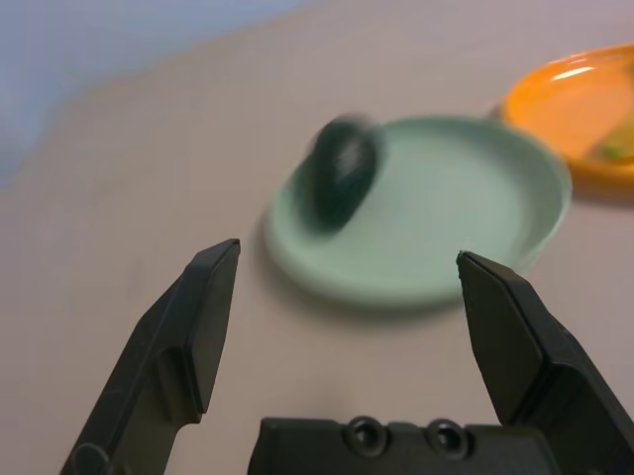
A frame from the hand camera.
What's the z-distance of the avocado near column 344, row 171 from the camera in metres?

0.274

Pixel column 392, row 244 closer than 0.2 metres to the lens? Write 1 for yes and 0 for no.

0

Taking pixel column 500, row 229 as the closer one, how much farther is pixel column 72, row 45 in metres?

0.325

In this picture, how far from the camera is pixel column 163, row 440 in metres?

0.080

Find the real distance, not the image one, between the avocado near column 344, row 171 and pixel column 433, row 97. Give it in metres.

0.158

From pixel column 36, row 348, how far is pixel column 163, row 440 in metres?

0.259

